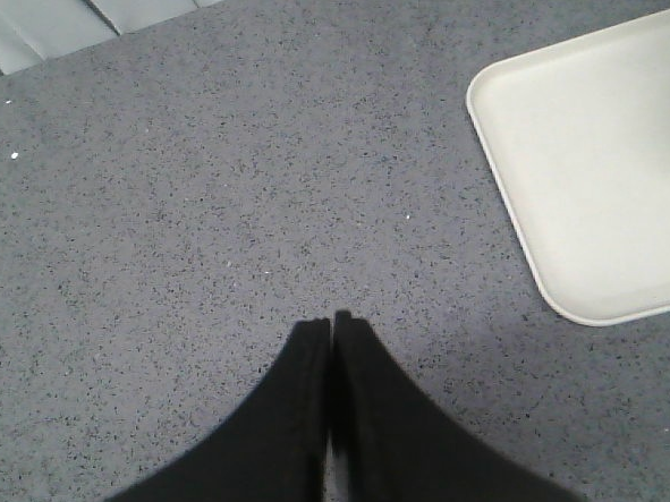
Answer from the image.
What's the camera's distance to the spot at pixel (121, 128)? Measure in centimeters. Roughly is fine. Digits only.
52

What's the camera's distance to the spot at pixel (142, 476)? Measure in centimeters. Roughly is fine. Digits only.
39

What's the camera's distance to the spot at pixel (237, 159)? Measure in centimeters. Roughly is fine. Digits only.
48

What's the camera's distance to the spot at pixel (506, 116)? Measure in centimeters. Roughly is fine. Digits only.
43

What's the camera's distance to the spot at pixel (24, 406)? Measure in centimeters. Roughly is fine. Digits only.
43

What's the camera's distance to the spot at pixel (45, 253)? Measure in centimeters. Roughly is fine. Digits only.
48

